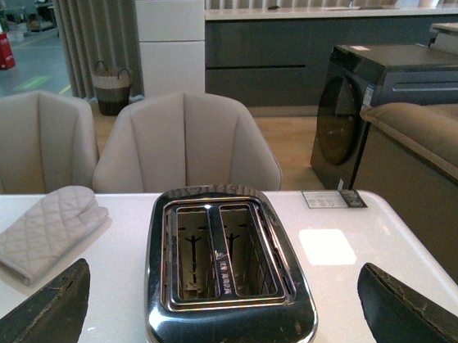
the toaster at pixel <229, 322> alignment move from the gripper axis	Right: 0.020 m, then down: 0.159 m
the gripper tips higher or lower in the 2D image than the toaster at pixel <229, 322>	Higher
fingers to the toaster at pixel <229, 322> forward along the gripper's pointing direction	0.111 m
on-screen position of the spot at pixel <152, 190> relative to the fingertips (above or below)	Above
